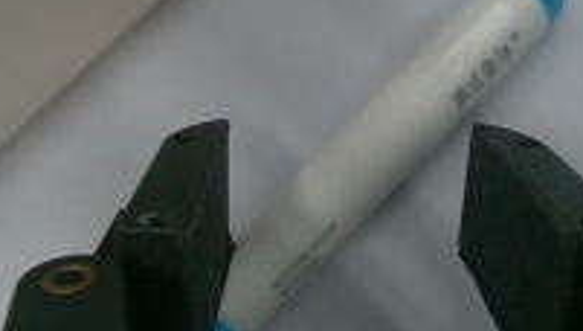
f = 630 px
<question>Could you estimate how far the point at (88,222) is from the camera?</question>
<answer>12.7cm.</answer>
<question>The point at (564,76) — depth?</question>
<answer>12.6cm.</answer>
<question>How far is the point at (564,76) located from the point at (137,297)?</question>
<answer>9.6cm.</answer>
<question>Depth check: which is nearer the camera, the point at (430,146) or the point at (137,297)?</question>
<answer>The point at (137,297).</answer>
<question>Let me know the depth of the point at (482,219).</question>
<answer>9.1cm.</answer>
